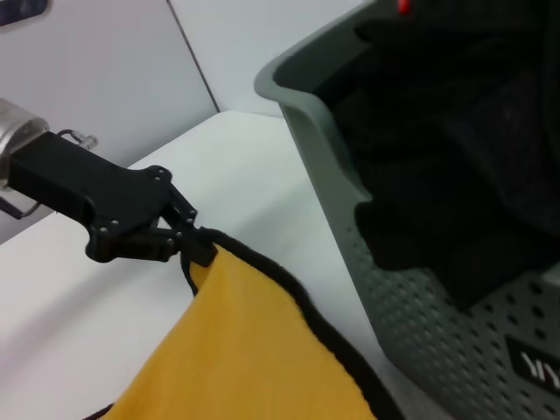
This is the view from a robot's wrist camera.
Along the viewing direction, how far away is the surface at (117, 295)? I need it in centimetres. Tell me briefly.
Somewhere near 52.0 centimeters.
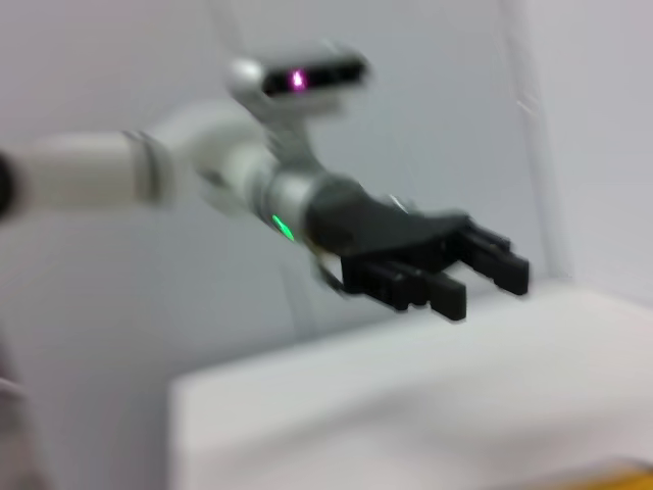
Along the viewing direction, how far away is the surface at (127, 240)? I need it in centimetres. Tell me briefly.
Somewhere near 80.0 centimeters.
